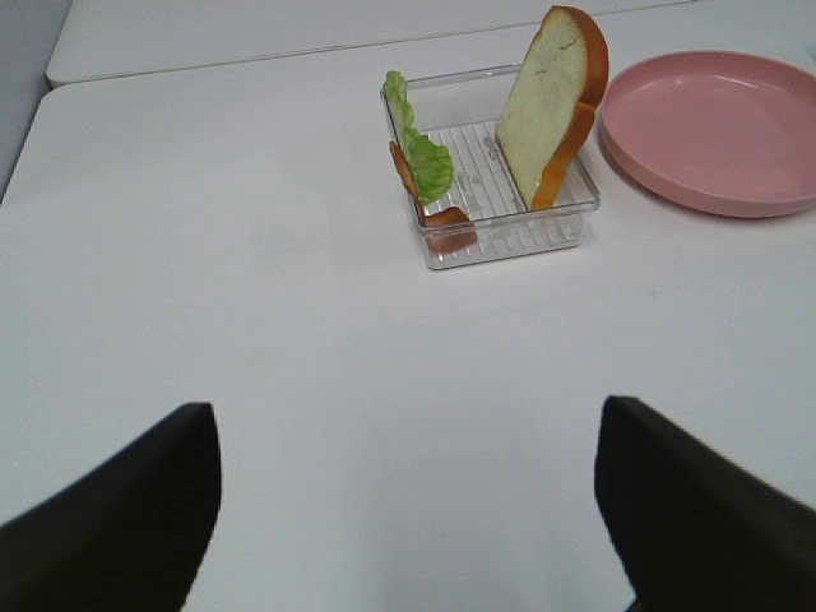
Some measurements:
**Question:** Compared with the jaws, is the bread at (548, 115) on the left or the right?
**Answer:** Right.

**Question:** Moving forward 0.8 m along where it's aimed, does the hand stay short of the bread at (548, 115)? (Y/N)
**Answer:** N.

